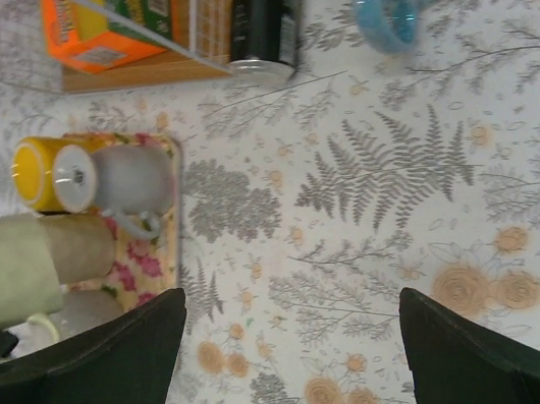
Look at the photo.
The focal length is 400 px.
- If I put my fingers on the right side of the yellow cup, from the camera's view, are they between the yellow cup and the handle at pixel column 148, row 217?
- yes
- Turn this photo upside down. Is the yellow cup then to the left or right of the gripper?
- right
